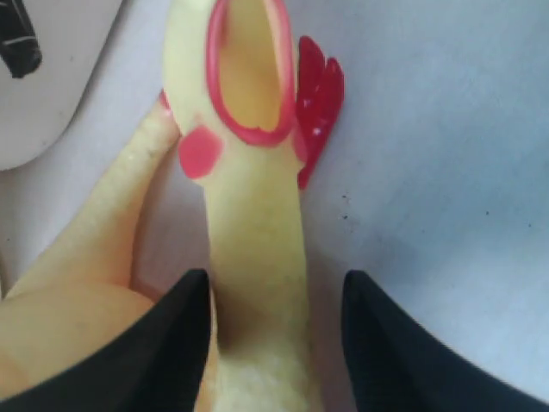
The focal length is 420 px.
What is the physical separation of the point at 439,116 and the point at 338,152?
0.107 ft

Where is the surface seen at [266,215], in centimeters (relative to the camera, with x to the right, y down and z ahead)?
(-0.2, 0.2, 10.2)

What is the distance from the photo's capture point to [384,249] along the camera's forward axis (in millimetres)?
137

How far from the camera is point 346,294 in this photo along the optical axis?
0.363 ft

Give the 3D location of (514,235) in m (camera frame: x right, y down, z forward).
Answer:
(0.069, 0.009, 0.125)

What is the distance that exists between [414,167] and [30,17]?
130 mm

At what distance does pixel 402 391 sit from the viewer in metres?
0.072

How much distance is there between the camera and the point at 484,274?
128 millimetres

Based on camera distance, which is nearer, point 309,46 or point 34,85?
point 309,46

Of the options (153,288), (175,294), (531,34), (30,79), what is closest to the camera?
(175,294)

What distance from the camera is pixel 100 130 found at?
0.174 metres

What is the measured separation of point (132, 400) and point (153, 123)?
4.09 inches

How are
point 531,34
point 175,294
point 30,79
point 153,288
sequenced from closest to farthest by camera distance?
point 175,294, point 531,34, point 30,79, point 153,288

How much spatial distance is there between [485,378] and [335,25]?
0.368ft

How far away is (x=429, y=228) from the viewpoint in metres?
0.132

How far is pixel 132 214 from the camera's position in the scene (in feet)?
0.489

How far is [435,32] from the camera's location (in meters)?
0.129

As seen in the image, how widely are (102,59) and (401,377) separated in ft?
0.529

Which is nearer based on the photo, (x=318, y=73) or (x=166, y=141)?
(x=318, y=73)

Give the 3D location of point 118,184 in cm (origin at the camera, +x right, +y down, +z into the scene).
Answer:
(-5.3, -0.8, 14.5)

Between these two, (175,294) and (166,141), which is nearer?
(175,294)

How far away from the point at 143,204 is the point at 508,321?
0.127 metres

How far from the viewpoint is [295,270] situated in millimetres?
106
